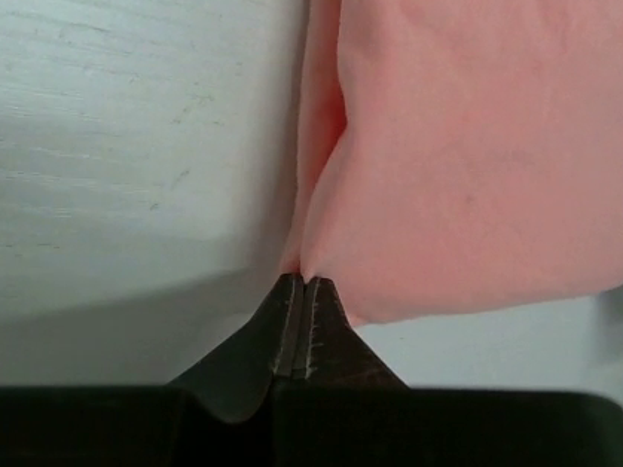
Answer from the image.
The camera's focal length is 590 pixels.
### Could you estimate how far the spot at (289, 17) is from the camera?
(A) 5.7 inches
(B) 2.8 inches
(A)

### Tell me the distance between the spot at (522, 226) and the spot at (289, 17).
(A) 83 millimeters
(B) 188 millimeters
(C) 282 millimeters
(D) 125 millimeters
(D)

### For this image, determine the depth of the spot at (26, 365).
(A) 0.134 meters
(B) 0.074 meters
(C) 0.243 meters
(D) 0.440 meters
(A)

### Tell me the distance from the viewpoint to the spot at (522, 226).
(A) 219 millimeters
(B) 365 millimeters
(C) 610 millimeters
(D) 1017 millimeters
(A)

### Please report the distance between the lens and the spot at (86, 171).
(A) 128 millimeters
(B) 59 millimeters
(A)

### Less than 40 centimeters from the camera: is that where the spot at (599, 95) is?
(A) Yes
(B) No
(A)

